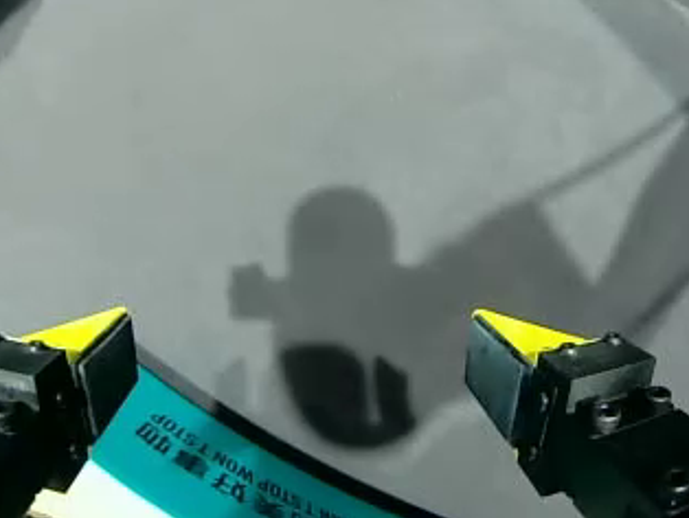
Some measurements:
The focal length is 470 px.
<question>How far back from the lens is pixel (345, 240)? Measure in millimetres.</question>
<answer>318mm</answer>
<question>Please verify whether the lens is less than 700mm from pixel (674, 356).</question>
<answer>Yes</answer>
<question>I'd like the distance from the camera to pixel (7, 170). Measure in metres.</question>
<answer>0.301m</answer>
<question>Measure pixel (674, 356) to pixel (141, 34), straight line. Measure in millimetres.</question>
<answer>532mm</answer>
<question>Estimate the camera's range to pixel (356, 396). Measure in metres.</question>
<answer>0.315m</answer>
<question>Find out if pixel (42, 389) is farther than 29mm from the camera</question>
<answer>Yes</answer>
